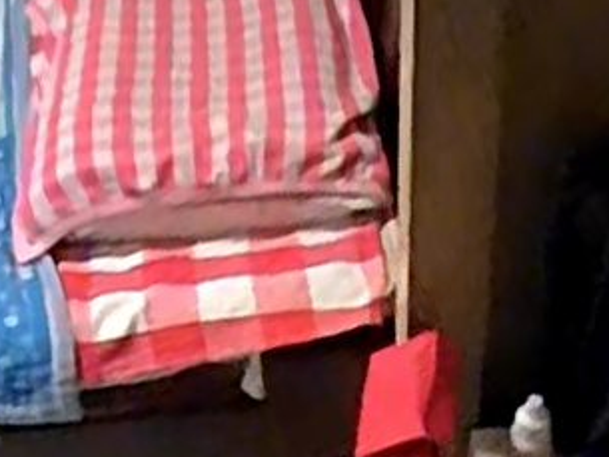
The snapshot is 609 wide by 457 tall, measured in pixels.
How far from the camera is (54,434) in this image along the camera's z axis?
4.484 feet

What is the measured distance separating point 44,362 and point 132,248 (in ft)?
0.570

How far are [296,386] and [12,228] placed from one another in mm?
338

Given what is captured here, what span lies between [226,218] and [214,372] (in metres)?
0.162

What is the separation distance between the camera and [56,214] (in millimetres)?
1373

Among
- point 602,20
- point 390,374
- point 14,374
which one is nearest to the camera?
point 602,20

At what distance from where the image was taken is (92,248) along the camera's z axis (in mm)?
1376

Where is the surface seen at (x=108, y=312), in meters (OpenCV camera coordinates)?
(-0.197, 0.084, 1.327)

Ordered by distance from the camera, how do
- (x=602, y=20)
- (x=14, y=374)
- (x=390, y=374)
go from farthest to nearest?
(x=14, y=374) > (x=390, y=374) > (x=602, y=20)

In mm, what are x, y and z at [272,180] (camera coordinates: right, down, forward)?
(-32, -48, 1336)

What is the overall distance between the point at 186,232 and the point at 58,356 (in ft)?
0.634

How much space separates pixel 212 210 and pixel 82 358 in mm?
204

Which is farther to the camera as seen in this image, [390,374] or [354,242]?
[354,242]

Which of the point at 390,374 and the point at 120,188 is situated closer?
the point at 390,374

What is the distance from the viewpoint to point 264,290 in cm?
129.9

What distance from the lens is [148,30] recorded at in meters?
1.467

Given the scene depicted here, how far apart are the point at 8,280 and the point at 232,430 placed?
27.5cm

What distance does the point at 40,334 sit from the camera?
1.272 m

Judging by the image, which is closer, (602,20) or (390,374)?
(602,20)

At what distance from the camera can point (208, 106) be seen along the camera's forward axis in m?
1.448

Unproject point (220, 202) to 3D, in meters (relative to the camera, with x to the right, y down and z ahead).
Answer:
(-0.086, -0.026, 1.354)

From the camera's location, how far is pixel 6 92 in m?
1.610

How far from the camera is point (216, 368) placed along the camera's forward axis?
1.313 metres
